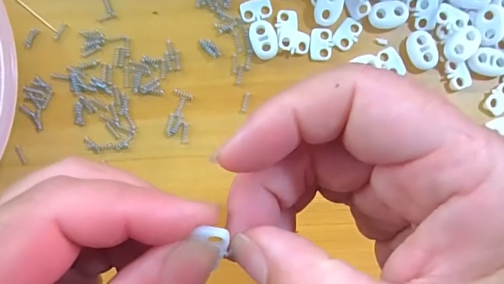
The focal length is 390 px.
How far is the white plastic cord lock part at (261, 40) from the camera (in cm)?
22.4
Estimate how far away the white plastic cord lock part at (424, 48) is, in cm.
21.9
